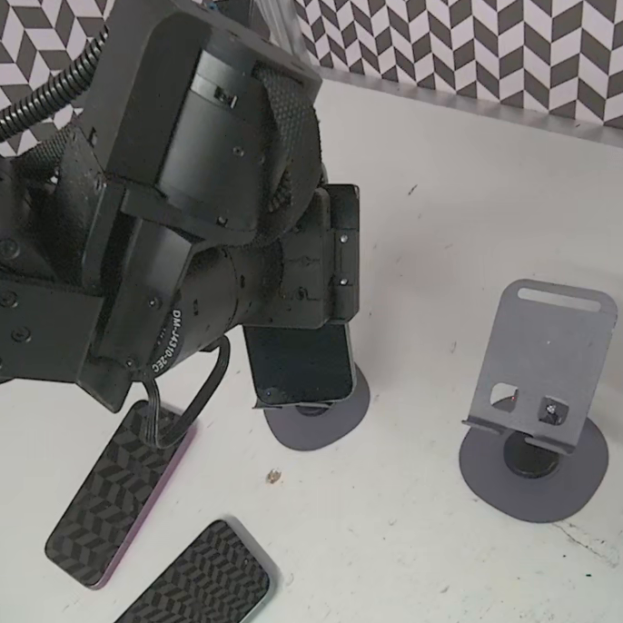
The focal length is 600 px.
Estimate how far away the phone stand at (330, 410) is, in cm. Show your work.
True size: about 8.0 cm
Edge pixels: (275, 437), (370, 392)
Size in the image = sqrt((370 - 275)^2 + (437 - 392)^2) = 105 px
Depth = focal length * true size / size in the image = 600 * 8.0 / 105 = 45.7 cm
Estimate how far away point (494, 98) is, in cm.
58.2
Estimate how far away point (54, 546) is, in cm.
48.9
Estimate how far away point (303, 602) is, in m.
0.40
